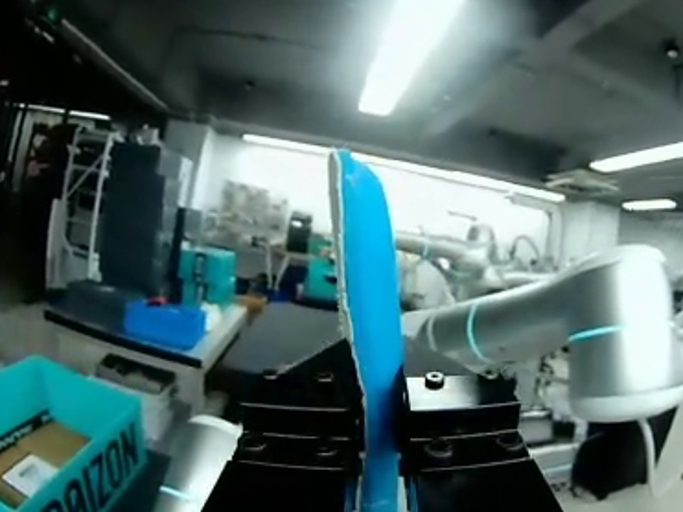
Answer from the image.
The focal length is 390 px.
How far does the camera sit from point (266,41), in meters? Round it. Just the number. 3.26
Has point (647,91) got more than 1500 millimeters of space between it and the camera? Yes.
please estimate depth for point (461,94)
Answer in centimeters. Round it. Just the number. 321
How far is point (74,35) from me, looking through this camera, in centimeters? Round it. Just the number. 247
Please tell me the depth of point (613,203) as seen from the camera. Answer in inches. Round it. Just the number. 198
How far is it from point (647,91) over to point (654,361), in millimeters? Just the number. 3137
